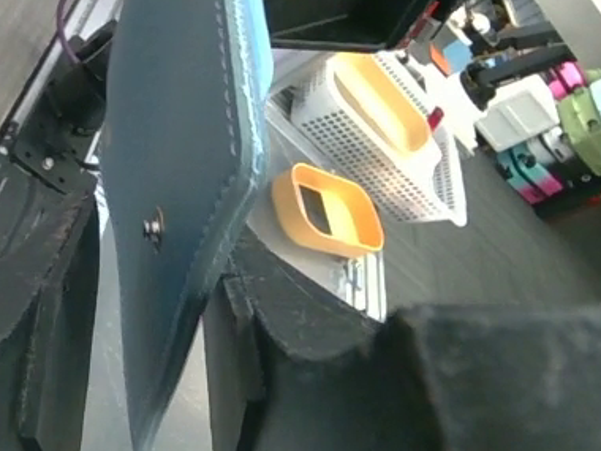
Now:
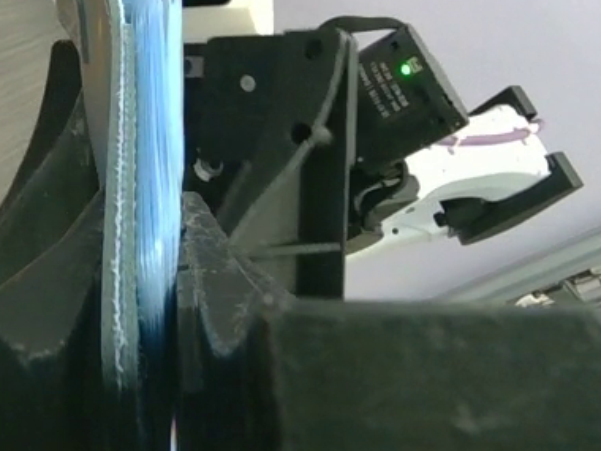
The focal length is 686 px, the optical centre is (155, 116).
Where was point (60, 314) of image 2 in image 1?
on the gripper
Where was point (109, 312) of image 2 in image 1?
moved
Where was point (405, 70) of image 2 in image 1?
moved
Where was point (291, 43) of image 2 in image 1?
moved
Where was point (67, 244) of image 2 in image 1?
on the gripper
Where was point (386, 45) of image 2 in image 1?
moved
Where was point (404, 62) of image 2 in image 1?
moved
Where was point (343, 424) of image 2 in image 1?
on the gripper
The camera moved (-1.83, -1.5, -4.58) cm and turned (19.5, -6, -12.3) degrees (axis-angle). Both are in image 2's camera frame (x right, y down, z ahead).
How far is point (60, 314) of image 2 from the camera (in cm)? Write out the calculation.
In image 1: it moves with the camera, so can't triangulate
Depth ≈ 7.9 cm
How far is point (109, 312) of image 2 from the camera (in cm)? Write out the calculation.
In image 1: it moved, so can't triangulate
Depth ≈ 9.1 cm
